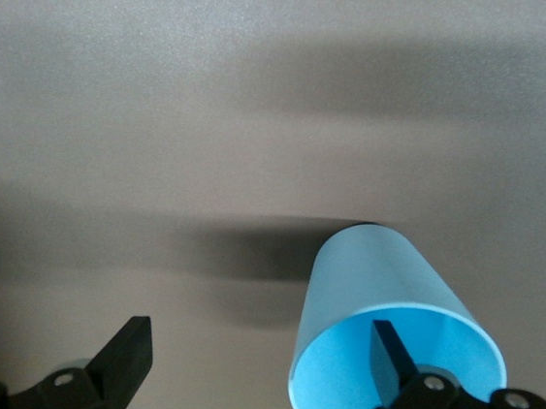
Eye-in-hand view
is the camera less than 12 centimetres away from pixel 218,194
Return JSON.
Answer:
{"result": false}
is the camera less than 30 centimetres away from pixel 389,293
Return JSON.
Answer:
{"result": true}
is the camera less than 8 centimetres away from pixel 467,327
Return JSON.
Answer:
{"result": false}
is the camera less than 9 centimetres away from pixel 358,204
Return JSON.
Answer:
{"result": false}
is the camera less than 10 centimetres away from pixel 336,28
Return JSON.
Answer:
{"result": false}
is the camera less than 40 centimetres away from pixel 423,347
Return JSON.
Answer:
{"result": true}
